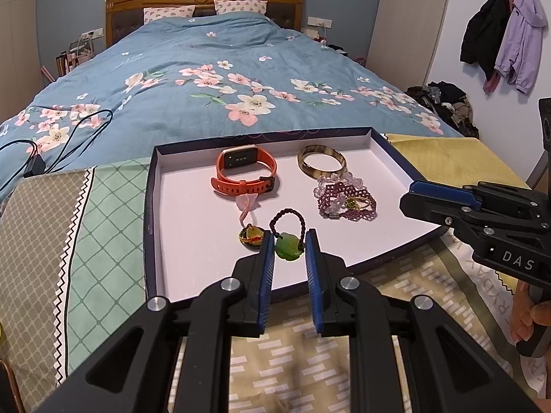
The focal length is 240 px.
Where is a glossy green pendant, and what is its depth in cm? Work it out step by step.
Location: (286, 248)
Endpoints: (285, 259), (293, 234)
Span in pixels = sqrt((293 - 285)**2 + (259 - 234)**2) = 26 px
Real span ~ 1.4 cm
Depth = focal length * real span / span in pixels = 240 * 1.4 / 26 = 12.9 cm
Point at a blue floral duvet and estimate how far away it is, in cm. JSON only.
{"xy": [234, 73], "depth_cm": 75.1}
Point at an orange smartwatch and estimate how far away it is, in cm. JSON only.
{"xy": [245, 155], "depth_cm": 27.0}
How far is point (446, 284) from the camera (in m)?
0.187
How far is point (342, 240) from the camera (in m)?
0.219
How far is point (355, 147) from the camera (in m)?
0.345
